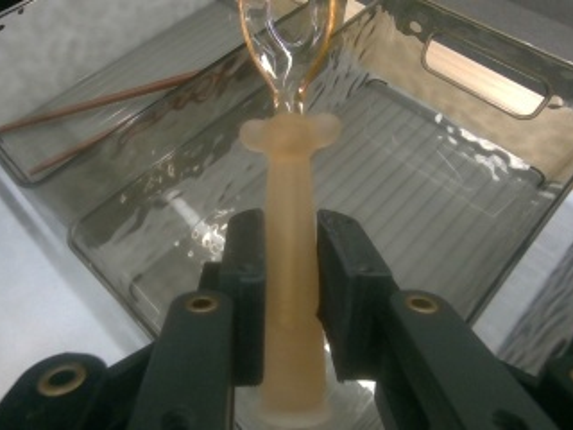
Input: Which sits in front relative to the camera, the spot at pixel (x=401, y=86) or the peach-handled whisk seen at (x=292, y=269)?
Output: the peach-handled whisk seen at (x=292, y=269)
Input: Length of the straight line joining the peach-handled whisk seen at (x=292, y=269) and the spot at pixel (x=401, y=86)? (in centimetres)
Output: 27.8 cm
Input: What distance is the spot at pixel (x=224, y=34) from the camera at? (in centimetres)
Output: 35.7 cm
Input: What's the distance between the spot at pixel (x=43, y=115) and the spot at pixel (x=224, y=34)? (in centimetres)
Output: 17.3 cm
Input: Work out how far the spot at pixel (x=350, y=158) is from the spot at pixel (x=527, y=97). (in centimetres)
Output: 11.5 cm
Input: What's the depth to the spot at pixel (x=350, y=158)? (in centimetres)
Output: 28.8 cm
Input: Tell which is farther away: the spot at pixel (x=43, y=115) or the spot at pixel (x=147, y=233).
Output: the spot at pixel (x=43, y=115)
